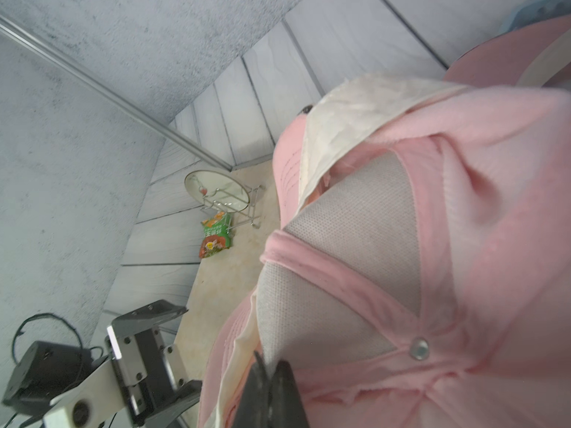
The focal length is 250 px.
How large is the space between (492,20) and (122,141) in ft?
2.805

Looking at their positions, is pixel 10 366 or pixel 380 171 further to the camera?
pixel 10 366

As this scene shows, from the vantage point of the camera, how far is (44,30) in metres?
0.556

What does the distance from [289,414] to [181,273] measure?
33.54 inches

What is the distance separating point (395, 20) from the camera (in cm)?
38.0

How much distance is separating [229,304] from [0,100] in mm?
708

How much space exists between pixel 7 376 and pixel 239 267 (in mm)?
593

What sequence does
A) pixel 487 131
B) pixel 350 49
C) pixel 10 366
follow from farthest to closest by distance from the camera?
pixel 10 366, pixel 350 49, pixel 487 131

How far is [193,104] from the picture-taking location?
66.2 cm

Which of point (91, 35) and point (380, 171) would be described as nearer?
point (380, 171)

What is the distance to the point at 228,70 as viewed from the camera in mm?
543

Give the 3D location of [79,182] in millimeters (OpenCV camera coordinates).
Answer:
(-569, -81, 651)

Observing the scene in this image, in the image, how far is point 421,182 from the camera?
0.314 feet

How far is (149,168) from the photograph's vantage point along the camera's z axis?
0.785m

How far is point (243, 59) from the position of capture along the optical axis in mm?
512

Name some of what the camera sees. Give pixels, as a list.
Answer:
- pink baseball cap (456, 219)

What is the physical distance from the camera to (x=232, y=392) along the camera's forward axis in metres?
0.101

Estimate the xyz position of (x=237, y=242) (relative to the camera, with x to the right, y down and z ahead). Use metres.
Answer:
(-0.143, 0.079, 0.710)
